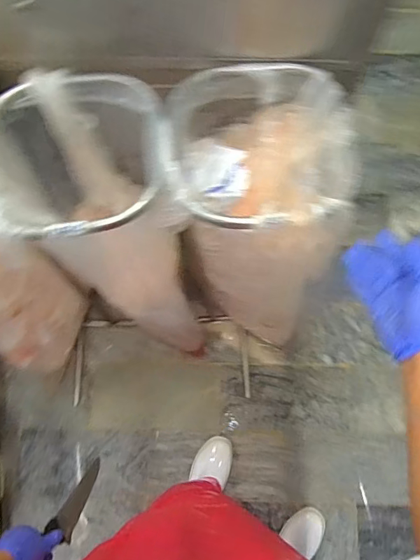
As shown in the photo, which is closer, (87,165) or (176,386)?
(87,165)

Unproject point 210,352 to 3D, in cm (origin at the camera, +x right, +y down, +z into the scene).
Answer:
(0.3, 23.1, 141.9)

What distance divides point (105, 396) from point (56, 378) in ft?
0.52

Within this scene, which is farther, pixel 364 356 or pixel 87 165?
pixel 364 356

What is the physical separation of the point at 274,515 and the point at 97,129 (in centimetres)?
115.1

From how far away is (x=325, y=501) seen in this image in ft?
4.27

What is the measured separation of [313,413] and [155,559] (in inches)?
40.73

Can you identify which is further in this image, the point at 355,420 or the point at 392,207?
the point at 392,207

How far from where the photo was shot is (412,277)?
159.7cm

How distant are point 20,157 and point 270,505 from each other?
1147 mm

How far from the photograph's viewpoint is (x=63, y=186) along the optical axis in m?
0.94

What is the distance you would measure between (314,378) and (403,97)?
1063 mm

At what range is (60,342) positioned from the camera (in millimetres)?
1201

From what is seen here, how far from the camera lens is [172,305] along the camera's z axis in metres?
1.40

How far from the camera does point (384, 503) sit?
1277mm

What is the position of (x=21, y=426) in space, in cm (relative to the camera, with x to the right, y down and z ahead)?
(-56.1, 43.6, 132.7)

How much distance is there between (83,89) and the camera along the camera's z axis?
844 mm

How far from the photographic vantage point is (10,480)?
1319 millimetres

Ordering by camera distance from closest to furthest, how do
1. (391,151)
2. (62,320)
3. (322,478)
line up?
(62,320)
(322,478)
(391,151)

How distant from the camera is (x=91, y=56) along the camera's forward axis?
853mm

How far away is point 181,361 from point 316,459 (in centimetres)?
50.8

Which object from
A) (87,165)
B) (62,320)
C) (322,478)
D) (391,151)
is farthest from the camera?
(391,151)

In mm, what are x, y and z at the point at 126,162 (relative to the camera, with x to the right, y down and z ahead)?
(-188, -264, 998)
